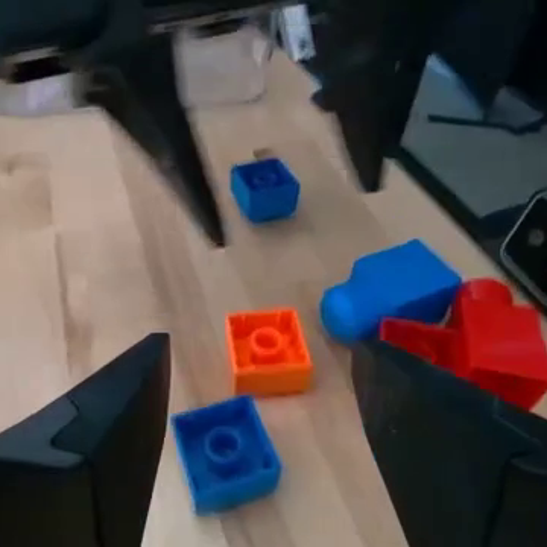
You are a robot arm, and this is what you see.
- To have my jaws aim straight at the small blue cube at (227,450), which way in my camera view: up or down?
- down
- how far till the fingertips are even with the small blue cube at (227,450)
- 5.4 centimeters
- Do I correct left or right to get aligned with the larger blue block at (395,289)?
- right
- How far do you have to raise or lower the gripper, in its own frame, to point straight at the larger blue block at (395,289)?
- down: 2.4 centimeters
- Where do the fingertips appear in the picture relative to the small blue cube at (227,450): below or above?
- above
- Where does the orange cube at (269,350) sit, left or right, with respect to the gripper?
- right
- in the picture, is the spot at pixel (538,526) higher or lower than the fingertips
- lower
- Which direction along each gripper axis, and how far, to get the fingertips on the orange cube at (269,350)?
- right: 1.3 centimeters, then down: 4.8 centimeters, then forward: 9.6 centimeters
